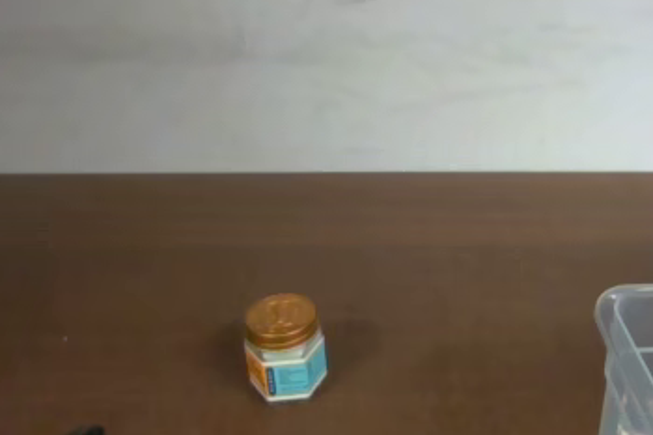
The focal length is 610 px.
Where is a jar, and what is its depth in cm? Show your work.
Location: (284, 336)
Edges: (285, 294), (285, 400)
Size in the image = 400 - 294 = 106 px
Physical size ≈ 5.9 cm
Depth = focal length * physical size / size in the image = 610 * 5.9 / 106 = 34.0 cm
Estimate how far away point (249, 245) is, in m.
0.500
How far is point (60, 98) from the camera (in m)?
0.592
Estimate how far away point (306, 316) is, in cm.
33.2
